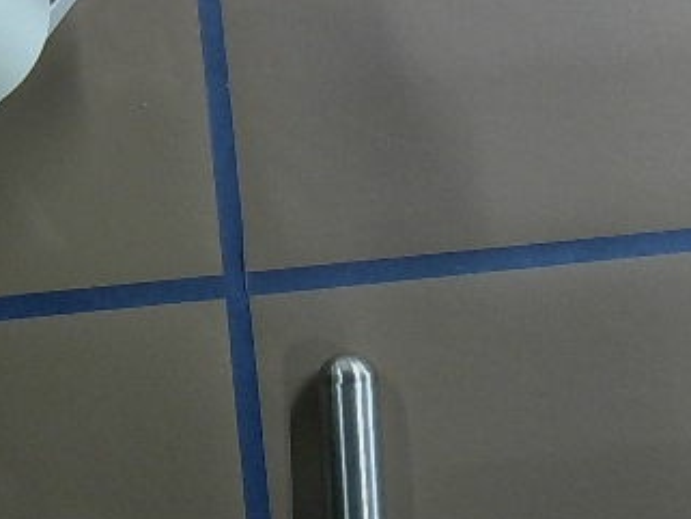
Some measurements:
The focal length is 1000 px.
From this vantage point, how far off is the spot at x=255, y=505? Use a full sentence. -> The depth of the spot at x=255, y=505 is 40.1 centimetres.
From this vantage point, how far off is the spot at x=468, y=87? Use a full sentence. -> The depth of the spot at x=468, y=87 is 42.4 centimetres.
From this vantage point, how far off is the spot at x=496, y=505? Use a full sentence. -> The depth of the spot at x=496, y=505 is 40.8 centimetres.
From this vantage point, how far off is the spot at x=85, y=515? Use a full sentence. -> The depth of the spot at x=85, y=515 is 39.7 centimetres.
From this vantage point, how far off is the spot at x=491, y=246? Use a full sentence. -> The depth of the spot at x=491, y=246 is 41.8 centimetres.
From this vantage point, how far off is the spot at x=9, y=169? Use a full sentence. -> The depth of the spot at x=9, y=169 is 40.8 centimetres.
